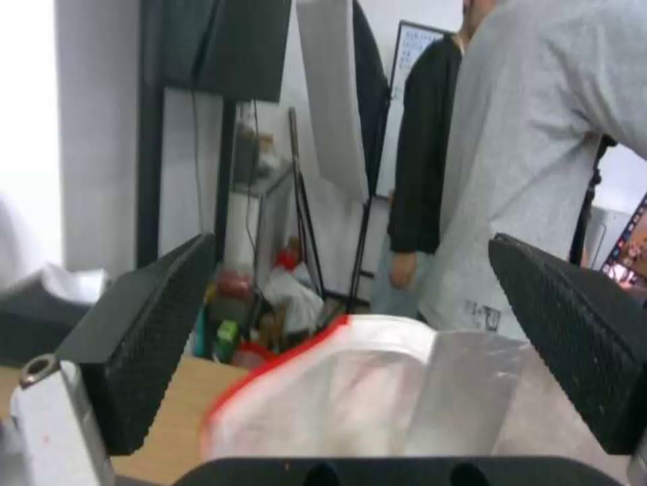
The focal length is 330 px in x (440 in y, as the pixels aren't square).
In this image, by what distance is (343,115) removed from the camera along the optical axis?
147.8 centimetres

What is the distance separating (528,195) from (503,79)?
0.195 meters

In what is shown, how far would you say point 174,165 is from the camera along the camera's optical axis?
3.079 feet

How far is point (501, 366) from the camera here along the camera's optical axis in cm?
32.4

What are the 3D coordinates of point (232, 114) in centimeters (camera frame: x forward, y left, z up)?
(122.5, 34.7, 35.3)

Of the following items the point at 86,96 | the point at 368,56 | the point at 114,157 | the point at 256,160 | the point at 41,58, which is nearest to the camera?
the point at 41,58

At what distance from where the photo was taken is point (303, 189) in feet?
8.557

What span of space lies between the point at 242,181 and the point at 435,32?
4.997 feet

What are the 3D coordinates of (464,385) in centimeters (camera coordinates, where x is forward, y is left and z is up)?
(32.1, -13.8, -10.7)

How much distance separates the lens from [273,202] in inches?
80.99

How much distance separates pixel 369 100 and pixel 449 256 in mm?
863

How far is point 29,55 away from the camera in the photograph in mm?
563

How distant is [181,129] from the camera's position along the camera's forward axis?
3.098 feet

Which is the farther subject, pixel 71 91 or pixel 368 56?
pixel 368 56

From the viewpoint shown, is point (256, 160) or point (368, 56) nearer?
point (368, 56)

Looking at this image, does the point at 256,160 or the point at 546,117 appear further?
the point at 256,160

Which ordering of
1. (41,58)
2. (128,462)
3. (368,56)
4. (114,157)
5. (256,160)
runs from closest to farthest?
(128,462), (41,58), (114,157), (368,56), (256,160)

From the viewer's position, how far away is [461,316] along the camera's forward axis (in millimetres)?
785

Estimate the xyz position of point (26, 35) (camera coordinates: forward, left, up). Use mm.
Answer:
(555, 507, 260)

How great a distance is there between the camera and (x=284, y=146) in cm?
263.4

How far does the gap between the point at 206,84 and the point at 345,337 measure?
624 mm

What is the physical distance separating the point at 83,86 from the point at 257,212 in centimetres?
109.7

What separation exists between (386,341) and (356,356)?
3.3 cm
